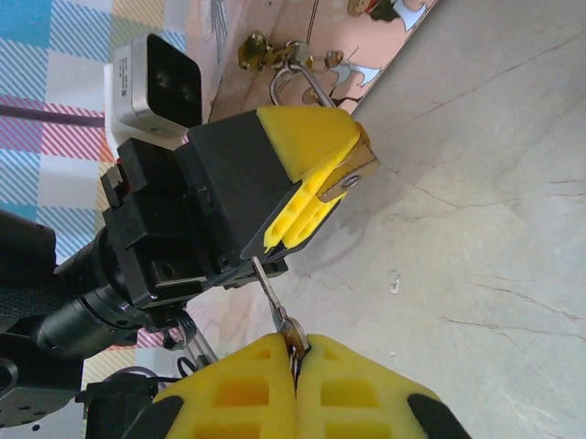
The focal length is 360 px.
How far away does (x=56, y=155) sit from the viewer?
0.608 meters

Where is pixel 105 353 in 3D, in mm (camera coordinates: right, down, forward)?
(-339, 246, 661)

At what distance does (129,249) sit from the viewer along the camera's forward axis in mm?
136

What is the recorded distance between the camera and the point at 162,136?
0.621 feet

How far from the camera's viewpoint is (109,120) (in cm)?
17.3

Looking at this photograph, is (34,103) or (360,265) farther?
(34,103)

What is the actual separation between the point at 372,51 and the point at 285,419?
18.0cm

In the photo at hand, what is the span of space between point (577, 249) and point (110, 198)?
172mm

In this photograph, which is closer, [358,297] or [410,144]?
[410,144]

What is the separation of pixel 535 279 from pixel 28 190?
702 millimetres

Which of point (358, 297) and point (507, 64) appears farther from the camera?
point (358, 297)

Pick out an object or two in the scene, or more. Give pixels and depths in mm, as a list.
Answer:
- pale marbled table (494, 229): 141 mm
- brass padlock (355, 170): 148 mm
- key (291, 340): 86 mm

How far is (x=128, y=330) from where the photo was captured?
19.1cm

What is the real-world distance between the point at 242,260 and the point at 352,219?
0.100 metres

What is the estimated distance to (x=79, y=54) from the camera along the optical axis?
616mm

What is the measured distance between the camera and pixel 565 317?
117mm

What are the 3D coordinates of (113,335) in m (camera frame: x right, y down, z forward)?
(-0.093, 0.061, 0.190)

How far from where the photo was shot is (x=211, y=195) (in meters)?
0.150
